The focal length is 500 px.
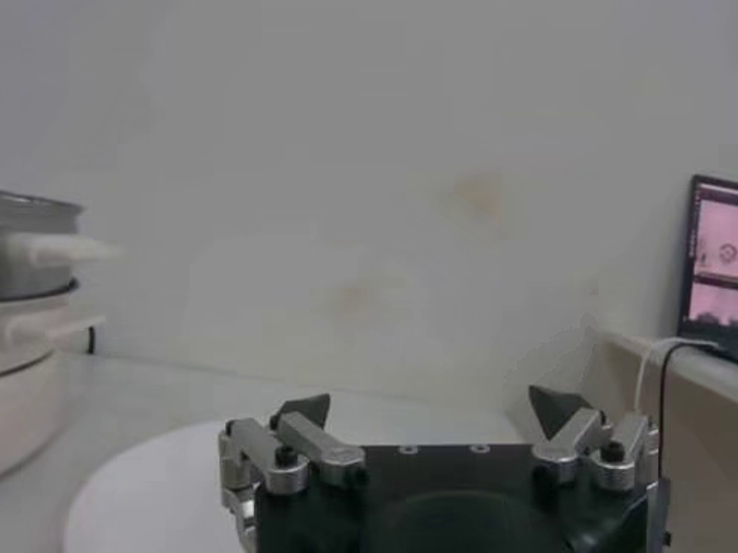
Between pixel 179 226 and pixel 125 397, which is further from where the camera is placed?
pixel 179 226

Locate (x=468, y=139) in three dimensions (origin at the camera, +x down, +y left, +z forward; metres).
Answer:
(-0.204, -0.148, 0.730)

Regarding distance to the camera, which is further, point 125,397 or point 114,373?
point 114,373

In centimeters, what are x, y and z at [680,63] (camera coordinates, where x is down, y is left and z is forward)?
(-33.0, -48.2, 72.9)

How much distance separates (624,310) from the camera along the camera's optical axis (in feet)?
2.468

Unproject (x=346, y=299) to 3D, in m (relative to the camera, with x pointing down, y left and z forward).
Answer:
(0.035, 0.032, 0.741)

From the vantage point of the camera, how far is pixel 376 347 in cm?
74.7

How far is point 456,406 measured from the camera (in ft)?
2.452

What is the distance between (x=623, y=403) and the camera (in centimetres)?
71.9

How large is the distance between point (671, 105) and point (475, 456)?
78.8cm

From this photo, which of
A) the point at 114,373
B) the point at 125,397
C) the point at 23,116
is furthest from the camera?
the point at 23,116

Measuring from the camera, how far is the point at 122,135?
2.453ft

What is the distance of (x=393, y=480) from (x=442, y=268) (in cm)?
60.5

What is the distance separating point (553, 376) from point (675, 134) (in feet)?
1.391

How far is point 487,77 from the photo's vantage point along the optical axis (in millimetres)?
725

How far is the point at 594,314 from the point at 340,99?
1.661 feet

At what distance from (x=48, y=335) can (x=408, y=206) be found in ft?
1.577

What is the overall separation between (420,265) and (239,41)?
1.358 feet

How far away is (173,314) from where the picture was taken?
2.425 feet

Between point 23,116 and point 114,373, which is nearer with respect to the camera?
point 114,373

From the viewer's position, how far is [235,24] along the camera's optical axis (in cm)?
72.9

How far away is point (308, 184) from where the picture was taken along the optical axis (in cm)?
73.2

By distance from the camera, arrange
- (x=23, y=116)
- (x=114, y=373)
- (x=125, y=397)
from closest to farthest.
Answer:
(x=125, y=397) < (x=114, y=373) < (x=23, y=116)
